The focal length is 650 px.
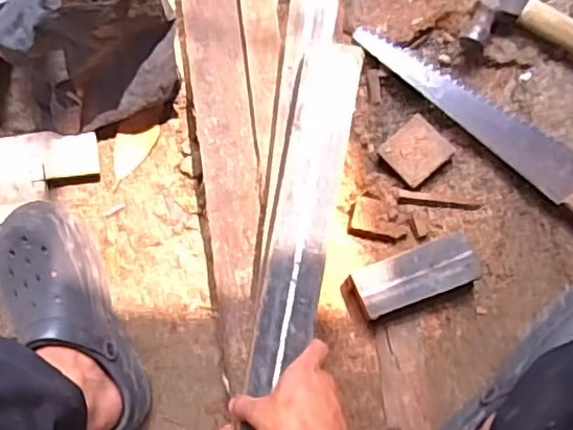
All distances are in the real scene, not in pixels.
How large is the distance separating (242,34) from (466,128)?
0.873 ft

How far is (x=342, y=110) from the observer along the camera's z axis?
2.087 ft

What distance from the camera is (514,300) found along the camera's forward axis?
0.750m

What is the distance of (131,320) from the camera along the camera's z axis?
732 millimetres

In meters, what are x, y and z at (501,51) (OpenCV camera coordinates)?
(0.229, -0.174, 0.775)

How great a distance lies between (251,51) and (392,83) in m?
0.174

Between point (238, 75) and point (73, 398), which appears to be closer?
point (73, 398)

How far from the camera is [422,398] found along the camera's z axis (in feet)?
2.380

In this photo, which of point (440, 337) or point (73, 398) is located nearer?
point (73, 398)

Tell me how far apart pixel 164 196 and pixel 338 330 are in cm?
25.2

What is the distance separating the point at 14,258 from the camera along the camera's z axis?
2.163ft

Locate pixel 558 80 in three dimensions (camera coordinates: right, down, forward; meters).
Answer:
(0.288, -0.141, 0.772)

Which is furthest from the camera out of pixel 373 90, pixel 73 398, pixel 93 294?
pixel 373 90

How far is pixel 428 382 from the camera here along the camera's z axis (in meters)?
0.730

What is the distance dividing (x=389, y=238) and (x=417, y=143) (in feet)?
0.351

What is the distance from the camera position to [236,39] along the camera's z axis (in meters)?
0.725

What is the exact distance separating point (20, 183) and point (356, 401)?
1.501 ft

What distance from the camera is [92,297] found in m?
0.672

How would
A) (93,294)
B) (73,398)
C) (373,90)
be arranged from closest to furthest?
(73,398)
(93,294)
(373,90)

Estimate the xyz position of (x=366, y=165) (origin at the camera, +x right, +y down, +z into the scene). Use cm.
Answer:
(8.7, -5.3, 77.4)

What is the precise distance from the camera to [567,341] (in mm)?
671

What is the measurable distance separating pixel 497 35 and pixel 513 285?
273 mm
